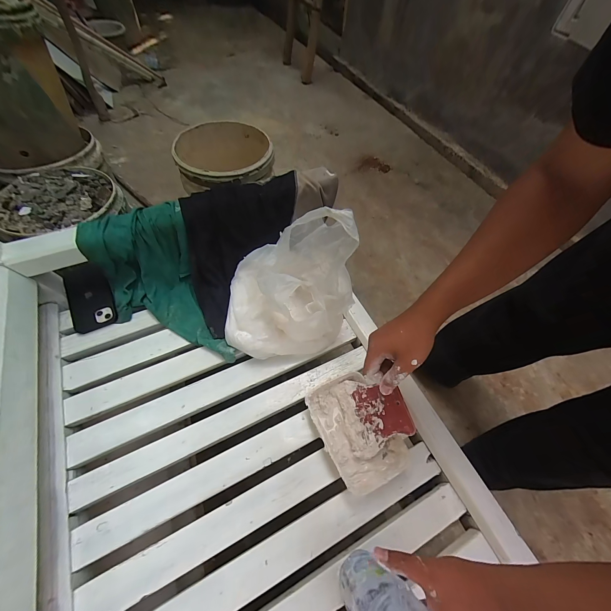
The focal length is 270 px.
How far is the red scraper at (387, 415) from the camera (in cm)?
44.6
